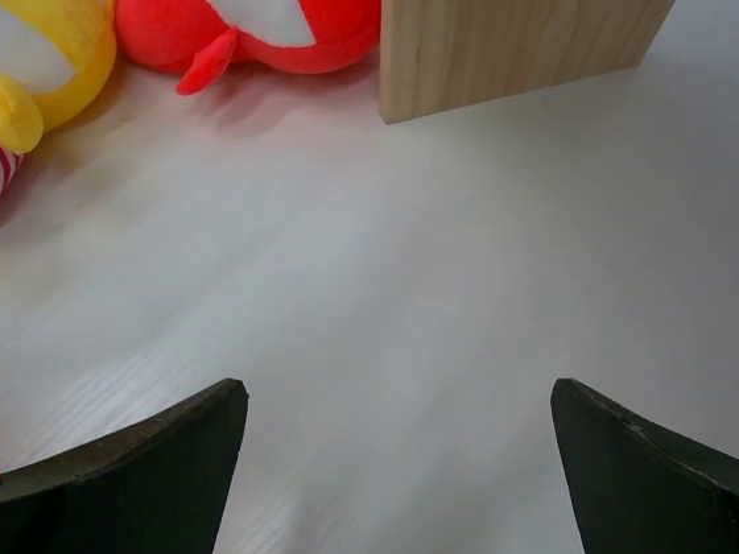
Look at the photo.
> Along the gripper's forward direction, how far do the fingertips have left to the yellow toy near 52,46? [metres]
0.186 m
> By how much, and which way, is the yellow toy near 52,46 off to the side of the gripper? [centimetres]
left: 17.3 cm
